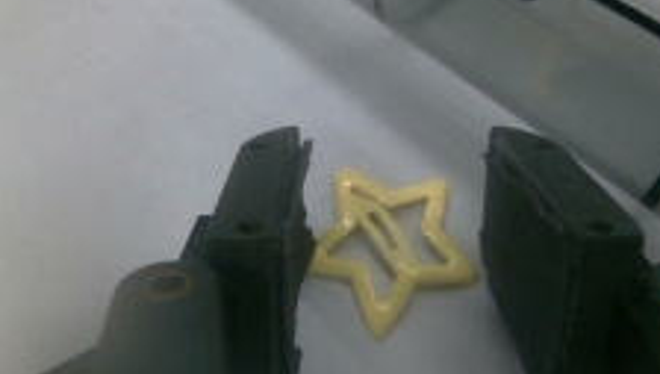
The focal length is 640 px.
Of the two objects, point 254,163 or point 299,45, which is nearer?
point 254,163

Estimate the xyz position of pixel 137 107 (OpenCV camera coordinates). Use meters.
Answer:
(-0.040, -0.017, 0.133)

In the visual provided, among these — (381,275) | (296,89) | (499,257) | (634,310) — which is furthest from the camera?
(296,89)

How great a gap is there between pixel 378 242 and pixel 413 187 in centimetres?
1.3

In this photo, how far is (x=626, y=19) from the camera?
0.075m

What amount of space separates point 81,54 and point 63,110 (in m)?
0.015

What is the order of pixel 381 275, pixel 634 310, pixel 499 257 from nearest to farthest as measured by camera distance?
pixel 634 310, pixel 499 257, pixel 381 275

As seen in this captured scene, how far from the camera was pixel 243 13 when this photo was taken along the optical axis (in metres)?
0.142

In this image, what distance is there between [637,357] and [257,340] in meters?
0.039

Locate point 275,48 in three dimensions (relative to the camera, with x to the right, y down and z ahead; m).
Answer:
(-0.012, -0.030, 0.136)

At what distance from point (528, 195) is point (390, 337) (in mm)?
40

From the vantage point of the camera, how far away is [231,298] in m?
0.069

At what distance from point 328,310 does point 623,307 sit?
5.2 centimetres

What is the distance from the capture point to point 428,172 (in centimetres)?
11.9

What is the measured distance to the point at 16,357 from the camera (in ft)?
0.363

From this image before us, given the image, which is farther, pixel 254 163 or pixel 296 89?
pixel 296 89

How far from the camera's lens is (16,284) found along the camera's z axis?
0.117m

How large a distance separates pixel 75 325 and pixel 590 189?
0.086m

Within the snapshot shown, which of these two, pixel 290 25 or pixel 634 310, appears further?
pixel 290 25

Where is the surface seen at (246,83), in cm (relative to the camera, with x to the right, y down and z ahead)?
(-1.7, -2.2, 13.3)

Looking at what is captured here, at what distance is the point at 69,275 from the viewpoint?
0.383 ft

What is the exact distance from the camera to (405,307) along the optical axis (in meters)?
0.108

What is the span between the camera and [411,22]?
4.59 inches
